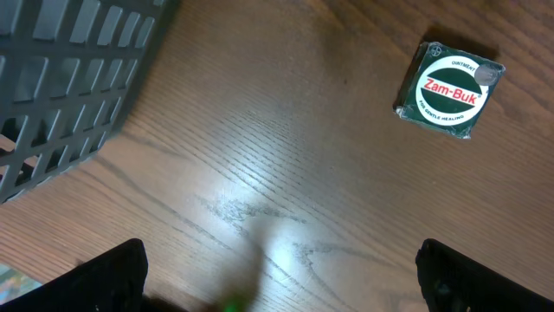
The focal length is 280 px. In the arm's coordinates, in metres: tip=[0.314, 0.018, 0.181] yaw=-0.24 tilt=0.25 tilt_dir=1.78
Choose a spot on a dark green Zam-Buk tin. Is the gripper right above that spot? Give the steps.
Dark green Zam-Buk tin: at (447, 89)
Going straight down, the gripper lands at: (299, 145)
Error right in the picture ≈ 0.121 m
Error up in the picture ≈ 0.057 m
Picture right, in the arm's axes = (cos(yaw), sin(yaw)) = (cos(-0.24), sin(-0.24)) = (0.971, -0.238)
Picture up, in the arm's axes = (-sin(yaw), cos(yaw)) = (0.238, 0.971)
Move = error right × picture right + error up × picture up = 0.121 × (0.971, -0.238) + 0.057 × (0.238, 0.971) = (0.131, 0.027) m
Goal = tip + move = (0.314, 0.018) + (0.131, 0.027) = (0.445, 0.045) m
Length of the move = √(0.131² + 0.027²) = 0.134 m
Lined up (within 0.02 m)? 0.134 ≥ 0.02, so no
